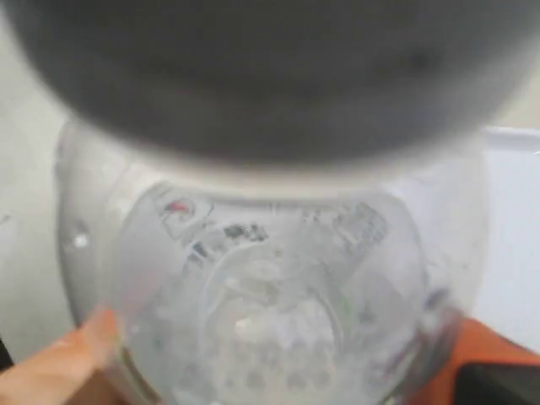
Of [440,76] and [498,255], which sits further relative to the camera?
[440,76]

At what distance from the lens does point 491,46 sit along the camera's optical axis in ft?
1.272

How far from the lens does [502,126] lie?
37.6cm

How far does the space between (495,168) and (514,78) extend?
9.8 centimetres

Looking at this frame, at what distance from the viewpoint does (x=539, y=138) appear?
36.8cm

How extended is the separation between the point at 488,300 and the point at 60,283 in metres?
0.339

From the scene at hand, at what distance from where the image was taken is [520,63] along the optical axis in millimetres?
397

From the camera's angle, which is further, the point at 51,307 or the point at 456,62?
the point at 456,62

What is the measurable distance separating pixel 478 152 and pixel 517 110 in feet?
0.203

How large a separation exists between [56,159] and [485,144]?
1.282 ft

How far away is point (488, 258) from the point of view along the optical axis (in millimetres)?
330

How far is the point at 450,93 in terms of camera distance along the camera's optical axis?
0.380 metres

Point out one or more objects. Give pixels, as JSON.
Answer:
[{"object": "water bottle", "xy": [270, 287]}]

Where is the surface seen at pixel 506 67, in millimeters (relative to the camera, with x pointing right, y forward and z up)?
(222, 393, 110)

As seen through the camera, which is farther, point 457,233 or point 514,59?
point 514,59

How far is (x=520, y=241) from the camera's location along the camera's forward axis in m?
0.334

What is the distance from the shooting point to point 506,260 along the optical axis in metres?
0.329

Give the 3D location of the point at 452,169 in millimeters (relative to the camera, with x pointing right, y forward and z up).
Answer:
(159, 362, 14)
